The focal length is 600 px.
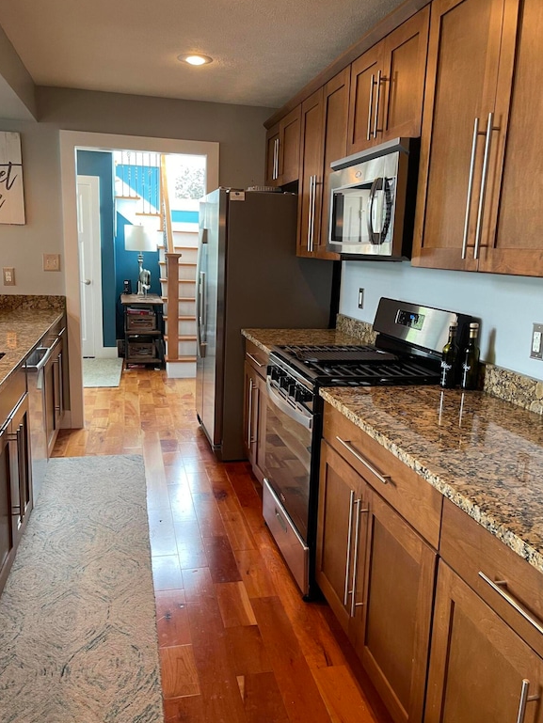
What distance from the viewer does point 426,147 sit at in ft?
6.62

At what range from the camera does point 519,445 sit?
5.16 feet

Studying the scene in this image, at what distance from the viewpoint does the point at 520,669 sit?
3.46ft

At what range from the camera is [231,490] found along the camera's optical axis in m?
3.44

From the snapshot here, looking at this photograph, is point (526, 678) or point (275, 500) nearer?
point (526, 678)

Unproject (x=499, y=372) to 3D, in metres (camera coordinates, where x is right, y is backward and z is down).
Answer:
(0.80, -2.09, 0.04)

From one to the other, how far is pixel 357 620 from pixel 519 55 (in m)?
1.69

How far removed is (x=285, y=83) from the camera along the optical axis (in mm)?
3701

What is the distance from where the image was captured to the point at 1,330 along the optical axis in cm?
331

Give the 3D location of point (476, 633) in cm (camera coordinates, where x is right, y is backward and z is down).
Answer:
(42, -120, 55)

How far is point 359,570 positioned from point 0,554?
134cm

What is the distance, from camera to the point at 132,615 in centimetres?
226

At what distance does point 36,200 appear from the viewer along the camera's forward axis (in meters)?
4.15

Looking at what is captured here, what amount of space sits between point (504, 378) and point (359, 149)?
3.93 feet

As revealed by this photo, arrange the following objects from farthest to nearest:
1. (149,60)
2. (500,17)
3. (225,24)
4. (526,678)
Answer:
(149,60), (225,24), (500,17), (526,678)

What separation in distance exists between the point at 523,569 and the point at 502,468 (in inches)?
14.3

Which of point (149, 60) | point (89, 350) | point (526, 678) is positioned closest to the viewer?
point (526, 678)

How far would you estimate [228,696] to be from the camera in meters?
1.86

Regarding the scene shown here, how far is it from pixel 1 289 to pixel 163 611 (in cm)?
279

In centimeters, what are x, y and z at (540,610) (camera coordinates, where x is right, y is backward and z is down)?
(46, -101, 43)

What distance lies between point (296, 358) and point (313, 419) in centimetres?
51

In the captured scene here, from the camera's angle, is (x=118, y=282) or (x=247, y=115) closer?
(x=247, y=115)

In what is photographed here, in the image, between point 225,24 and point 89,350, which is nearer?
point 225,24
